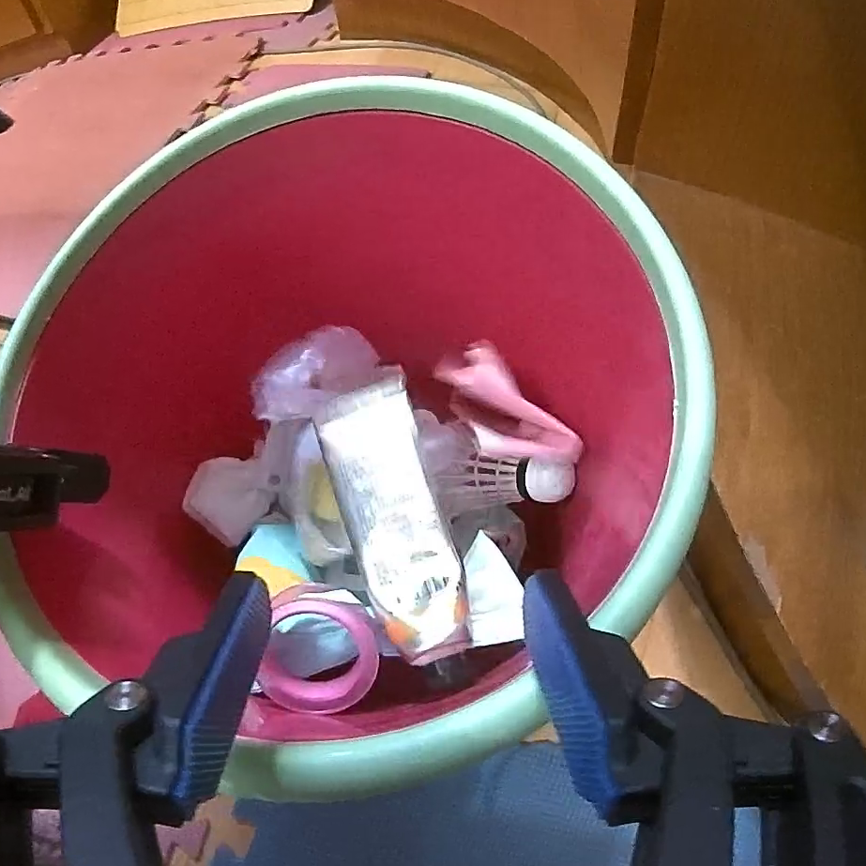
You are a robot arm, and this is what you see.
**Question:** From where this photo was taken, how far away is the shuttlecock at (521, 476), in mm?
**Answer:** 243 mm

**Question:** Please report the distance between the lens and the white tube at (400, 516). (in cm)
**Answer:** 20.2 cm

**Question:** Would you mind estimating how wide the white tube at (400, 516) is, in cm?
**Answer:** 3.4 cm

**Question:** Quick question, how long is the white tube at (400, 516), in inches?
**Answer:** 4.1 in

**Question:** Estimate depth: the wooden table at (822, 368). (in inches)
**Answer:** 10.9 in

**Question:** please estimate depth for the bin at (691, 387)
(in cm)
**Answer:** 14.6 cm

